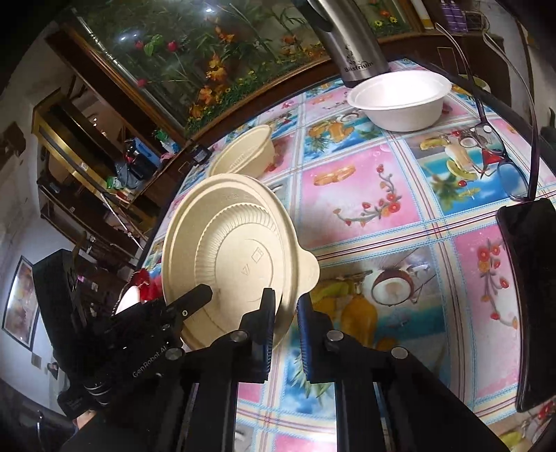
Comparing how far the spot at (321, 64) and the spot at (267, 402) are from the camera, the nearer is the spot at (267, 402).
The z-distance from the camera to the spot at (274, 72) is 100.6 cm.
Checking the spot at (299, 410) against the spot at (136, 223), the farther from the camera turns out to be the spot at (136, 223).
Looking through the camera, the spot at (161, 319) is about 13.7 cm away.
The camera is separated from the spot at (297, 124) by 39.7 cm.
